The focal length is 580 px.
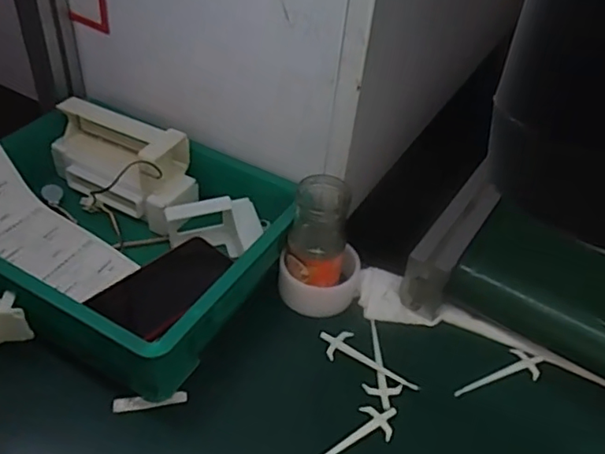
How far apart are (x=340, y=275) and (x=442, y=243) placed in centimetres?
10.9

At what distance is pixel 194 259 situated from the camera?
69.8 centimetres

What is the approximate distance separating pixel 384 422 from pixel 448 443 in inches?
2.36

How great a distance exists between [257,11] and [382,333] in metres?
0.340

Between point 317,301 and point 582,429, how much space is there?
0.887 feet

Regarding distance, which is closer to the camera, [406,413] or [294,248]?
[406,413]

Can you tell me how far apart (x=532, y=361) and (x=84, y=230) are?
0.490m

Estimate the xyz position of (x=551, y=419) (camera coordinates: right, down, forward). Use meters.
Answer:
(0.229, 0.177, 0.531)

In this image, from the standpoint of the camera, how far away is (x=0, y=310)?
50.1 cm

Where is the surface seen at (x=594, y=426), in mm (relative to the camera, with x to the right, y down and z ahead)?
(266, 182, 526)

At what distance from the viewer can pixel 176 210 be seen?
62.3 cm

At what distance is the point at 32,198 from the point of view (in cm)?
64.9

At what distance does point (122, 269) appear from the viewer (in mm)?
607

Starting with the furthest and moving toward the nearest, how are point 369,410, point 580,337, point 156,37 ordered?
point 156,37 → point 580,337 → point 369,410

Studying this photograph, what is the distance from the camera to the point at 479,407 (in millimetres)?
535

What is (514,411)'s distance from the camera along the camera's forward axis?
21.13 inches

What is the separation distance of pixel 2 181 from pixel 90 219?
0.100 meters

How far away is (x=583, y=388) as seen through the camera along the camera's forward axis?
557 mm

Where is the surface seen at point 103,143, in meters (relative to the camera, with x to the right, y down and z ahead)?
(-0.243, -0.102, 0.704)

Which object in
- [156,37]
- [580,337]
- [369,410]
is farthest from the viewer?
[156,37]

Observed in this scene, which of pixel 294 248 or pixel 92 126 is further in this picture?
pixel 92 126

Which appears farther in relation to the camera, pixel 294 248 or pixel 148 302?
pixel 148 302

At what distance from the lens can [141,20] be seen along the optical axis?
0.640 m
